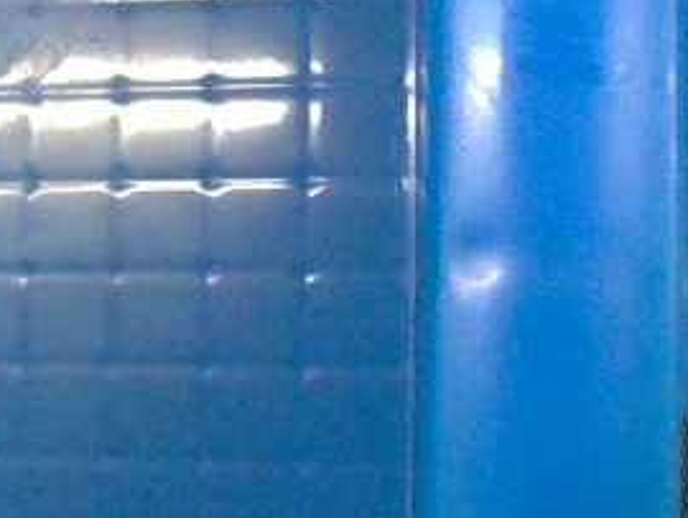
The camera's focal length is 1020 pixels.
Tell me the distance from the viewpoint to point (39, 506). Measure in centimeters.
22.6 centimetres
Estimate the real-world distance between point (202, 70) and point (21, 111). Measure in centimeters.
4.3 centimetres
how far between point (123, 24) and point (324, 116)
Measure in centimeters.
5.2 centimetres
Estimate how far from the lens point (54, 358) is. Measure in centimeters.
23.0 centimetres
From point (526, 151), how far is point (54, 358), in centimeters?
18.3 centimetres
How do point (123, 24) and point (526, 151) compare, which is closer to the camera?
point (526, 151)
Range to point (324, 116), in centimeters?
23.3 centimetres
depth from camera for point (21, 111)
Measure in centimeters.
23.9 centimetres
